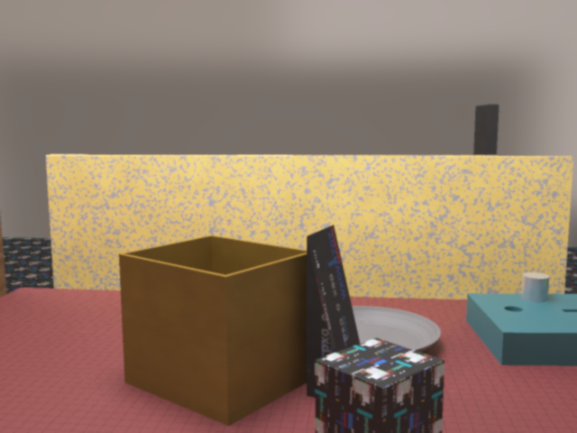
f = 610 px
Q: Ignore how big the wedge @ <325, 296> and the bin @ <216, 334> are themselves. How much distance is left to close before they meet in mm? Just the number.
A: 10
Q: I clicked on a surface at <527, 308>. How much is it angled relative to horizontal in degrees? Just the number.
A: 0
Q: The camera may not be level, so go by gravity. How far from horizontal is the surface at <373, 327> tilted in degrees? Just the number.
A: 1
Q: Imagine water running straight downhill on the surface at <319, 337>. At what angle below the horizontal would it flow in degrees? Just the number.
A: 90
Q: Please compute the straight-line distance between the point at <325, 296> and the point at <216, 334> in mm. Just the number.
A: 128
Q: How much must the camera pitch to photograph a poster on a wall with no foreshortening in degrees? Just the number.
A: 9
